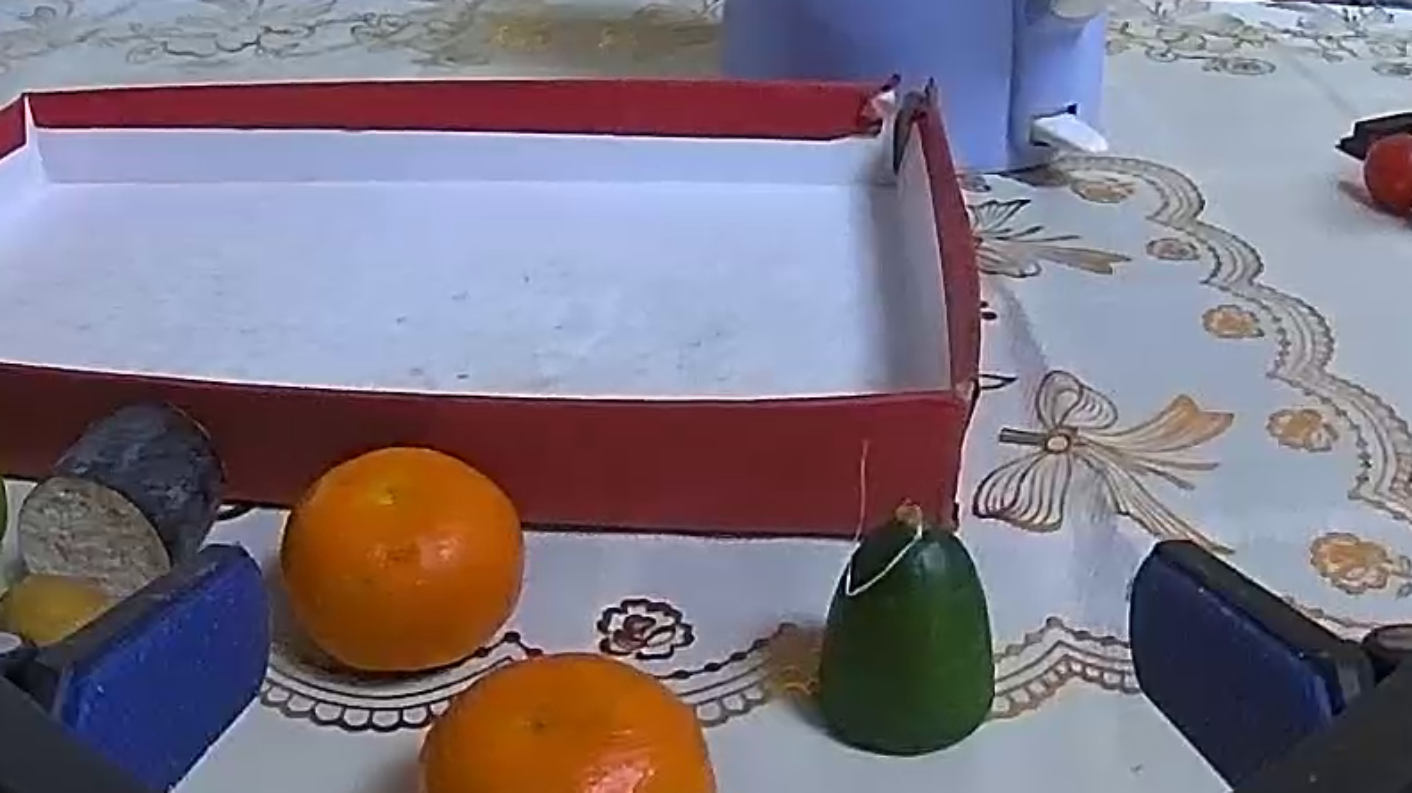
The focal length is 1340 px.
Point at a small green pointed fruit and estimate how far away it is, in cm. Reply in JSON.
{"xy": [908, 642], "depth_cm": 21.2}
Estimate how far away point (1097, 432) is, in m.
0.309
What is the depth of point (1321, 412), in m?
0.315
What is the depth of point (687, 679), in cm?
23.6
